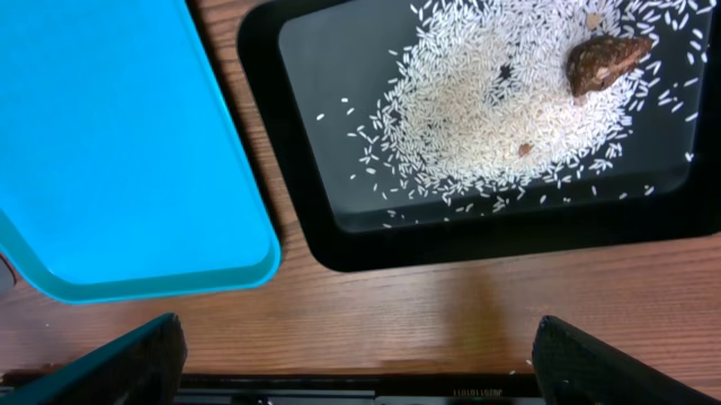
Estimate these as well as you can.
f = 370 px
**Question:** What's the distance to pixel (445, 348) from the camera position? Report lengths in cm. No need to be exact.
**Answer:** 35 cm

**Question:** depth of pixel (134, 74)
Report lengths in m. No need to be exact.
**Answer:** 0.27 m

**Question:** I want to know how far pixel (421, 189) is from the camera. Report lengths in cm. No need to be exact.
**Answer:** 28 cm

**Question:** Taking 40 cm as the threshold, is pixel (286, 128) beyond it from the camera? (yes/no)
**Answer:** no

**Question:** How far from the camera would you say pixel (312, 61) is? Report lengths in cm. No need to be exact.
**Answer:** 24 cm

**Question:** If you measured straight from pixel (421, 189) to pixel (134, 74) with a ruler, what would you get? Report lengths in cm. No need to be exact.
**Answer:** 23 cm

